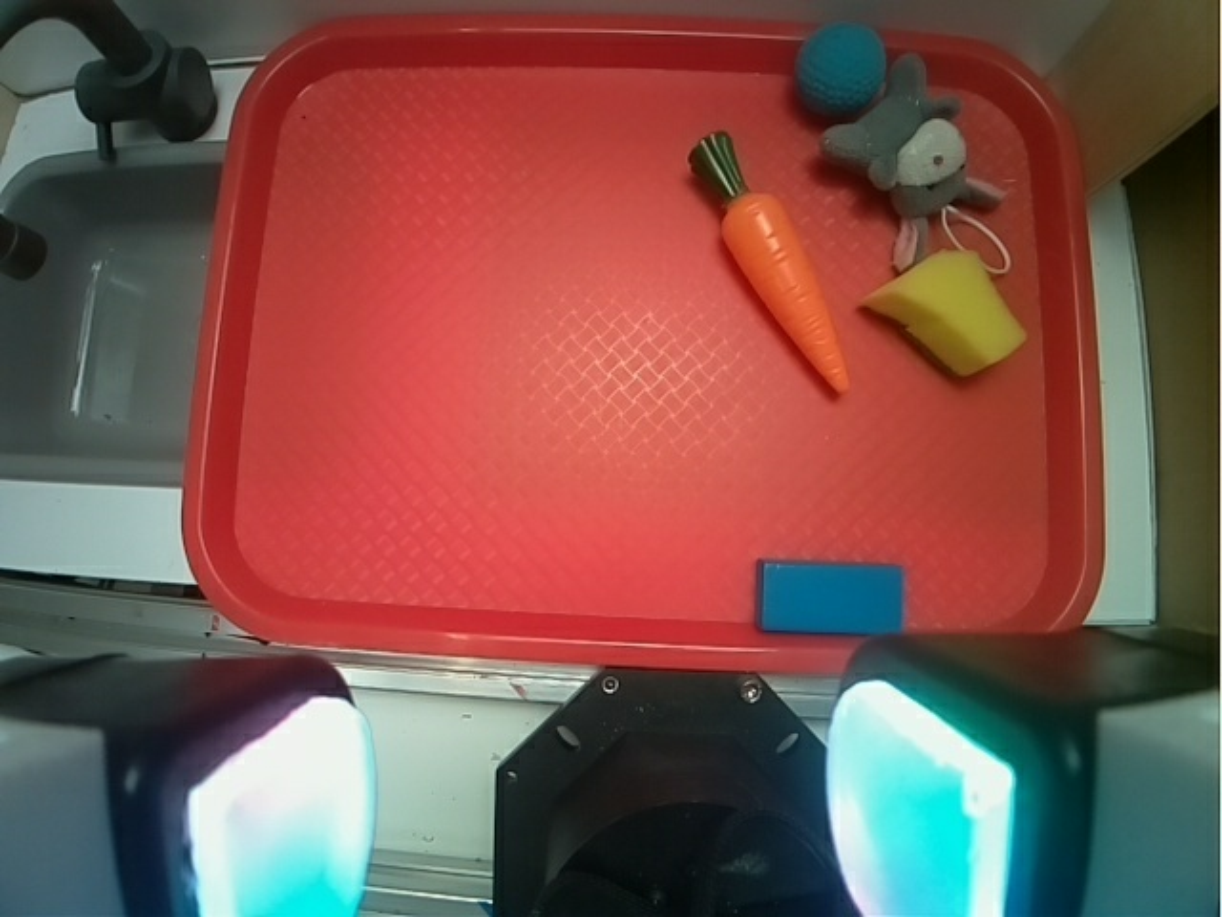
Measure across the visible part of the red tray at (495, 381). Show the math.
Physical size ≈ 41.3 cm
Edges: (204, 323), (1094, 361)
Size in the image = √((1094 - 204)² + (361 - 323)²) = 891 px
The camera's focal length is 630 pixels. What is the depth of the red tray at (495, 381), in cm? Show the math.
Distance from the camera = focal length · physical size / size in the image = 630 · 41.3 / 891 = 29.2 cm
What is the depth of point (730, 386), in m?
0.29
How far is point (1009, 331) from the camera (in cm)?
25.6
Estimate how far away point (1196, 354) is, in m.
0.26
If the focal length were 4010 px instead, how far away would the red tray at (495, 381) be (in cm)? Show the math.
Distance from the camera = focal length · physical size / size in the image = 4010 · 41.3 / 891 = 185.9 cm
